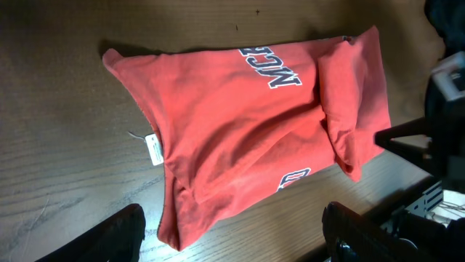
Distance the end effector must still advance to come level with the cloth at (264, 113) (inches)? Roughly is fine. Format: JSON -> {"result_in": 8}
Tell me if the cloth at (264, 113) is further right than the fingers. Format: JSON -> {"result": true}
